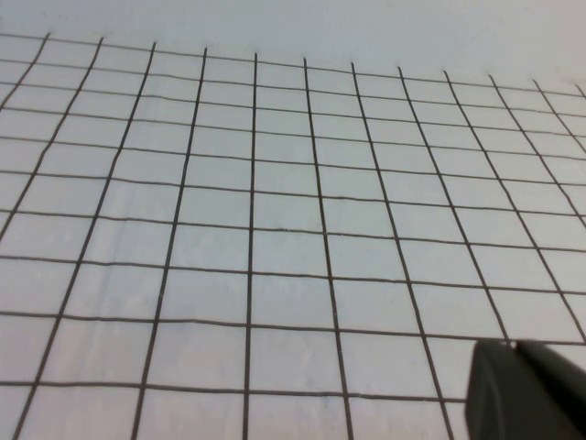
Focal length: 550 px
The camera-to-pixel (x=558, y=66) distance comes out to 23 in.
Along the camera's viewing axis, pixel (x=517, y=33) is 22 in out.
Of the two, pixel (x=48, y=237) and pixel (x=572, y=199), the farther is pixel (x=572, y=199).
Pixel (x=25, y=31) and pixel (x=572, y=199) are 20 in apart.
